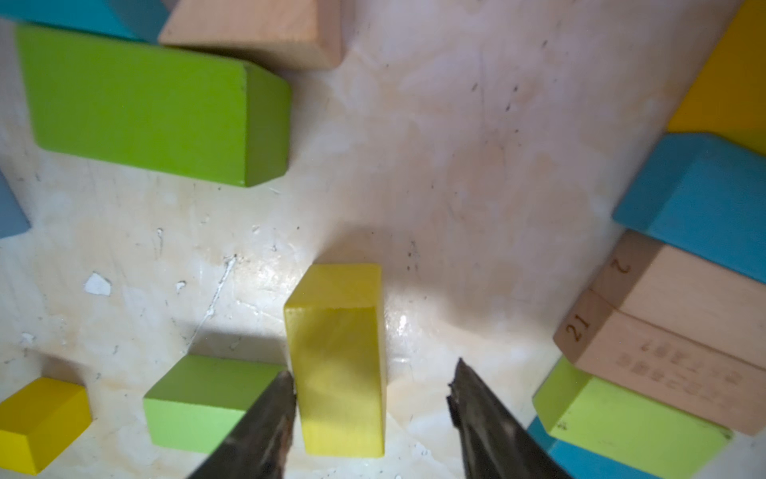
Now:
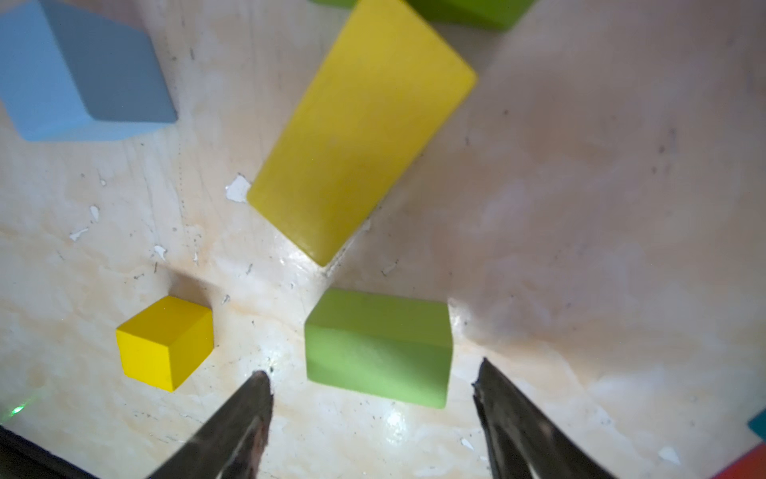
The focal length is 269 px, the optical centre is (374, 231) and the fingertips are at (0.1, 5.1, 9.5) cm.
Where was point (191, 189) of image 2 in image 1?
[51, 284]
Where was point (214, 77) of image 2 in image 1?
[60, 195]
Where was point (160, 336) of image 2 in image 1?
[19, 425]
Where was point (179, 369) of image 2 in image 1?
[44, 452]
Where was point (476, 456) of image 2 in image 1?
out of view
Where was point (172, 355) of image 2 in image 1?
[32, 442]
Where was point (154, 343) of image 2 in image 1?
[12, 433]
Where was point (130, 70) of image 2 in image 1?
out of view
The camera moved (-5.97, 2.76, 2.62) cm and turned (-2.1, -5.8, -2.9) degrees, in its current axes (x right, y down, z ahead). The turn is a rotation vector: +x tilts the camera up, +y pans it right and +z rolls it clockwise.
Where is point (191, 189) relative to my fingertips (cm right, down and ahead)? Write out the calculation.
In image 1: (51, 284)
Lens distortion: small
With the camera's turn undone = (51, 284) rotated by (2.1, 5.8, 2.9) degrees = (110, 255)
Shift in x = 110 - 191 = -81 px
Pixels from centre = 110 - 374 = -264 px
Depth = (focal length * move right - pixels from centre * move ahead) / shift = (269 * (-5.97) - (-264) * 2.62) / (-81) = (-1605.93 - (-691.68)) / (-81) = -914.25 / (-81) = 11.3 cm
Right of the camera ≈ -7.7 cm
Down from the camera ≈ -1.6 cm
From the fingertips = (right, down, depth) - fingertips = (-7.7, -1.6, 11.3) - (0.1, 5.1, 9.5) = (-7.8, -6.7, 1.8) cm
Is that point where the fingertips would close? no
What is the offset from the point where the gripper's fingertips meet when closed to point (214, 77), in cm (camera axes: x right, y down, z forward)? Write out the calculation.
In image 1: (60, 195)
Lens distortion: small
With the camera's turn undone = (60, 195) rotated by (2.1, 5.8, 2.9) degrees = (118, 175)
Shift in y = 175 - 77 = 98 px
Pixels from centre = 175 - 231 = -56 px
Depth = (focal length * move down - pixels from centre * move ahead) / shift = (269 * 2.76 - (-56) * 2.62) / 98 = (742.44 - (-146.72)) / 98 = 889.16 / 98 = 9.1 cm
Right of the camera ≈ -5.4 cm
Down from the camera ≈ -4.8 cm
From the fingertips = (right, down, depth) - fingertips = (-5.4, -4.8, 9.1) - (0.1, 5.1, 9.5) = (-5.5, -9.9, -0.4) cm
Is that point where the fingertips would close? no
